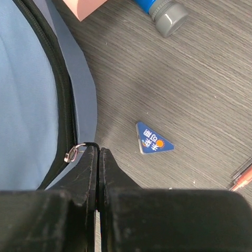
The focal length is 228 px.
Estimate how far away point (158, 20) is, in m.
0.238
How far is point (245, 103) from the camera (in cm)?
25.2
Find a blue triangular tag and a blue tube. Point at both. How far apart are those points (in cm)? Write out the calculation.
Blue triangular tag: at (152, 141), depth ≈ 26.1 cm
Blue tube: at (160, 10), depth ≈ 23.4 cm
Difference in the image plane ≈ 13.7 cm
Depth difference = 26.1 - 23.4 = 2.7 cm
Straight-line distance = sqrt(difference in the image plane^2 + depth difference^2) = sqrt(13.7^2 + 2.7^2) = 14.0 cm
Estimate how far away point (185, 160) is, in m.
0.268
